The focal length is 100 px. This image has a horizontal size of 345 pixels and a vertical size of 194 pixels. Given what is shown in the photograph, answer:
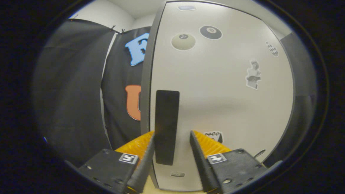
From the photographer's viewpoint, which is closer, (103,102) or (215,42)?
(215,42)

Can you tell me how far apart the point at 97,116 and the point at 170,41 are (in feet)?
2.971

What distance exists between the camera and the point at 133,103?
691 millimetres

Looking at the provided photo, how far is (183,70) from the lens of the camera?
156mm

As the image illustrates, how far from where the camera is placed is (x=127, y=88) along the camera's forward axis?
70.9cm

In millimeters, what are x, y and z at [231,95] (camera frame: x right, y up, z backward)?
(100, 4, -143)

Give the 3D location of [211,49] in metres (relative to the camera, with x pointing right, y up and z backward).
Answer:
(0.072, 0.101, -0.147)

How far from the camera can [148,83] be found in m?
0.161

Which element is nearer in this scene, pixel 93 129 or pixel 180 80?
pixel 180 80

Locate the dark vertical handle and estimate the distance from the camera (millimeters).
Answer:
[167,127], 128 millimeters

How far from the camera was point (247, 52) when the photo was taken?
13.0 cm

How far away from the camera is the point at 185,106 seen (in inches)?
6.16

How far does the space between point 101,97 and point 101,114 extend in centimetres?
18.2

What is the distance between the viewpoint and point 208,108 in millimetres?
151

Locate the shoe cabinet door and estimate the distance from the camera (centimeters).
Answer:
(217,98), 14.8 centimeters

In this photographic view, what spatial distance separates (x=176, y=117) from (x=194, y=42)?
153 mm

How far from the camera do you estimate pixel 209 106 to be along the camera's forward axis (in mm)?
151

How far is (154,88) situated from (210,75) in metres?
0.098

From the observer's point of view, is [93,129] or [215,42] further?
[93,129]
